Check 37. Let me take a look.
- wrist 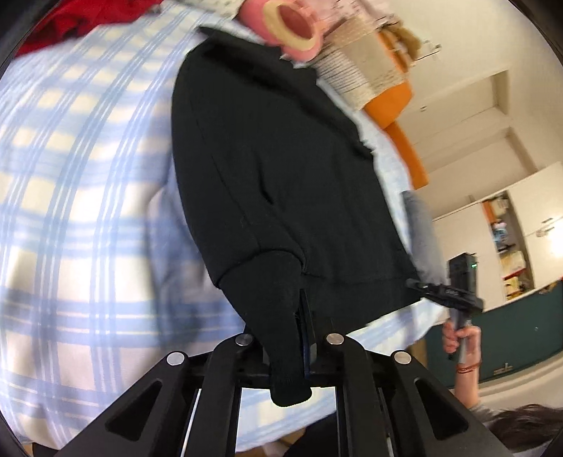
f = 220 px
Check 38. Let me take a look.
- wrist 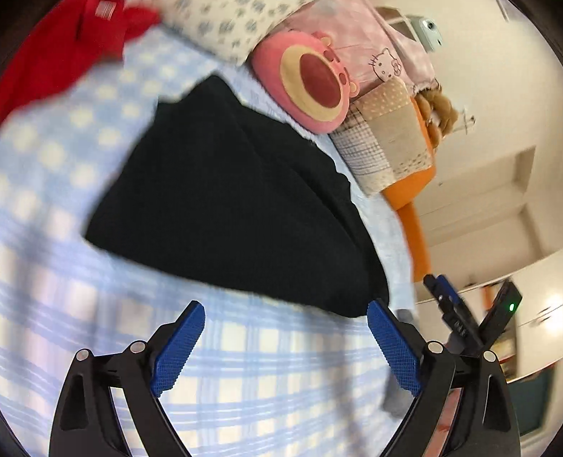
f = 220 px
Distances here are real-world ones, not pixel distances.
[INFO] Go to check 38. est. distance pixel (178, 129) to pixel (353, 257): 14 inches
